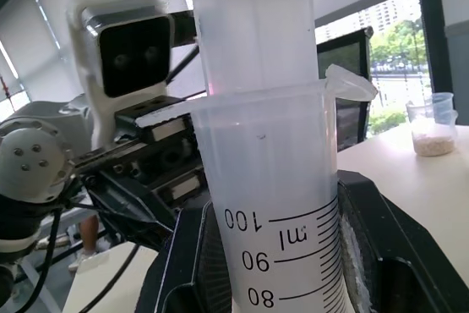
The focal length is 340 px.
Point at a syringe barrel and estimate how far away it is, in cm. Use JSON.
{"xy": [255, 24], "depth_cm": 7.0}
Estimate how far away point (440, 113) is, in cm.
52.9
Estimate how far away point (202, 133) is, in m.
0.077
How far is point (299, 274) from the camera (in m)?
0.079
